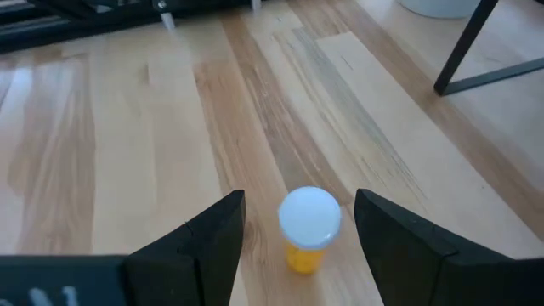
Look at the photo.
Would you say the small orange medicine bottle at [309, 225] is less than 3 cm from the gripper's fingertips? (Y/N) Y
